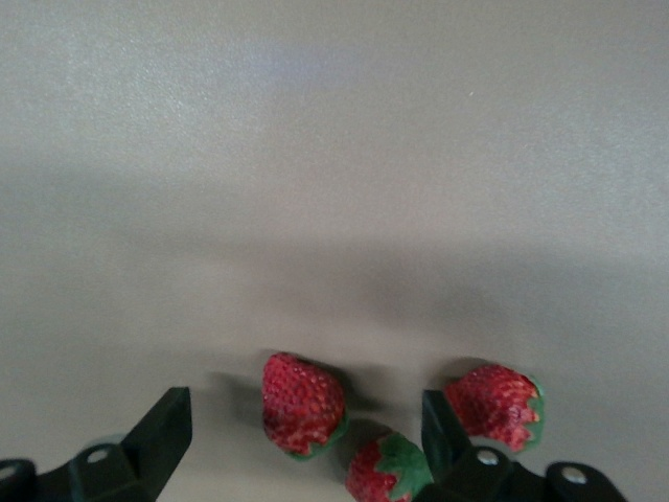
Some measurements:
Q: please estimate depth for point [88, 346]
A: 16.4 centimeters
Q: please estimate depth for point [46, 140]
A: 15.2 centimeters
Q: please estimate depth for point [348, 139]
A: 15.2 centimeters
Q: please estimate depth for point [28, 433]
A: 17.0 centimeters
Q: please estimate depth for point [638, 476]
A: 17.2 centimeters
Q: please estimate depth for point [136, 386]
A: 16.7 centimeters
